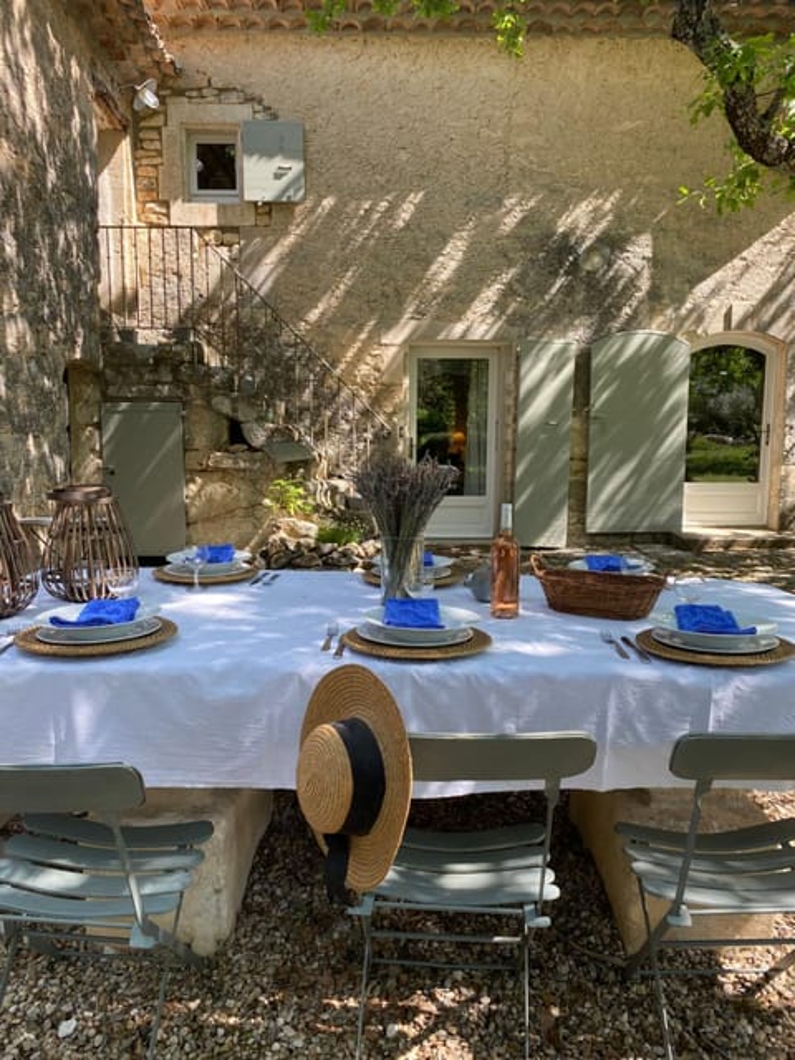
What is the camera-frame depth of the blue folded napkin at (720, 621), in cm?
191.7
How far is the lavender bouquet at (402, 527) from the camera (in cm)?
205.5
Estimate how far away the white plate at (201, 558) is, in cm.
270.7
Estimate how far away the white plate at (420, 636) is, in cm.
189.1
